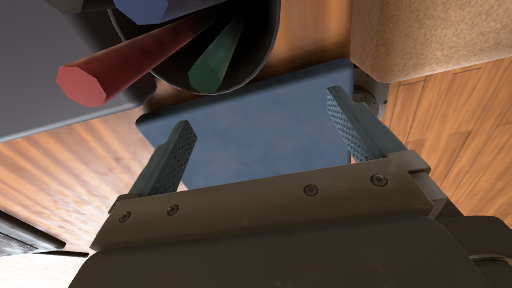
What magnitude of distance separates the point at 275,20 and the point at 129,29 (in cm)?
8.5

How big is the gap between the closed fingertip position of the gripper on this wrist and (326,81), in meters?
0.119

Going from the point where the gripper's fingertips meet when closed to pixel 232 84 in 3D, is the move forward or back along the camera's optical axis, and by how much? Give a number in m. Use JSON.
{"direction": "back", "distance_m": 0.026}

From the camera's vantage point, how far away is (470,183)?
1.550 metres

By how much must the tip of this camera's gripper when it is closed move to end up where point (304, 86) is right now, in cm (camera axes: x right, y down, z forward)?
(5.8, -4.5, 7.3)

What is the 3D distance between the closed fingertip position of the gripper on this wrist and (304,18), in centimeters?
13.8

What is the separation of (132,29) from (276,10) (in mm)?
86

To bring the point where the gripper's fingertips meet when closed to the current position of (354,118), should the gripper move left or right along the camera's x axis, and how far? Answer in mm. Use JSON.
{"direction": "right", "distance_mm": 54}

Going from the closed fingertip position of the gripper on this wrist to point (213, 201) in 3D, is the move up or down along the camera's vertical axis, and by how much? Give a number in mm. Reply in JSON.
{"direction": "down", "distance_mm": 44}

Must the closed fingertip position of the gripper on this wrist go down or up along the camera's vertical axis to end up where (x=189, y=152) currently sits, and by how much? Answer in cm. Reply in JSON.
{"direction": "down", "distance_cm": 3.0}

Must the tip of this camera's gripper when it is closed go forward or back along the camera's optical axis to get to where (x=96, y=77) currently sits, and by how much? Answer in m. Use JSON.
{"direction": "back", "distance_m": 0.103}

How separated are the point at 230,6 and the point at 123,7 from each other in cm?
19.7

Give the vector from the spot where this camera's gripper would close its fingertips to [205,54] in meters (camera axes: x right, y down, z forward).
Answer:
(-0.020, -0.012, -0.078)

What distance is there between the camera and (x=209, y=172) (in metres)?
0.323

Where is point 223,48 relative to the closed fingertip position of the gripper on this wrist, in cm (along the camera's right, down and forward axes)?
(-1.5, -2.1, -6.5)

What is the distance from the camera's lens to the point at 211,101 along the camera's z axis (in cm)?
24.4

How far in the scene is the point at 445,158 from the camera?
137.5 centimetres

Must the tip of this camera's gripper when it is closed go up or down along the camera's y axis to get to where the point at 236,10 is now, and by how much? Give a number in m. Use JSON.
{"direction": "up", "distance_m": 0.119}

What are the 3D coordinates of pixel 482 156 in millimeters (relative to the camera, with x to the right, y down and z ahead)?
(1634, 90, 1360)

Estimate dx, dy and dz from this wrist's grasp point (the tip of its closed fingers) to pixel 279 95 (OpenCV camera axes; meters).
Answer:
(0.029, -0.036, 0.080)
